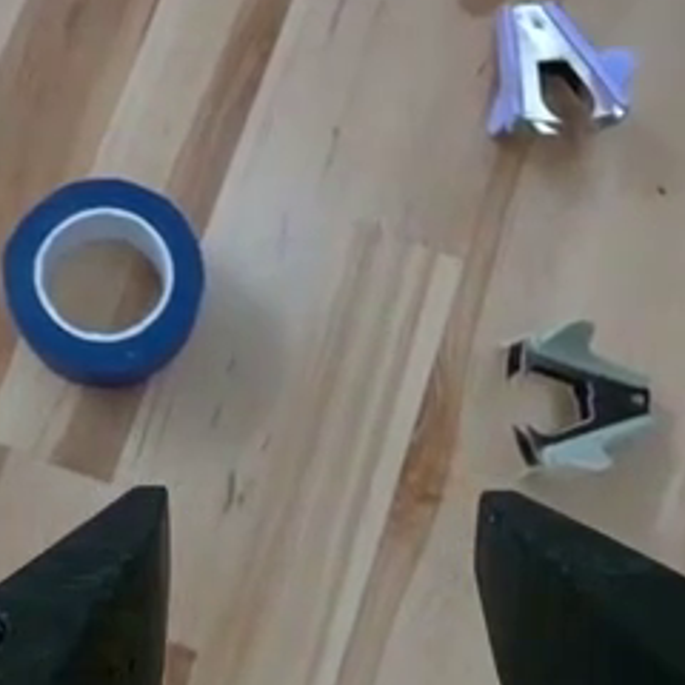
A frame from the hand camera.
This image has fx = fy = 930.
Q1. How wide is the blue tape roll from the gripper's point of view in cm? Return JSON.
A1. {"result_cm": 6.0}

